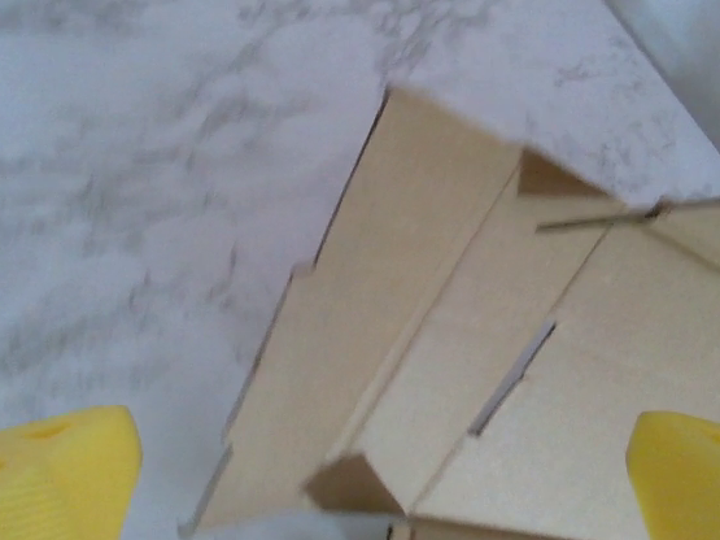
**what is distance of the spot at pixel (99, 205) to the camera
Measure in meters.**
0.215

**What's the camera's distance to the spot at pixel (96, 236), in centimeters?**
21.0

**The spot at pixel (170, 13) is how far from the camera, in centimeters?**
26.9

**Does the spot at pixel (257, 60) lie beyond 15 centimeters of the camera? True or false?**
true

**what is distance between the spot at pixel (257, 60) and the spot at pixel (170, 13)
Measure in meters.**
0.048

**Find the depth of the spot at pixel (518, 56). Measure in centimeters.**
42.1

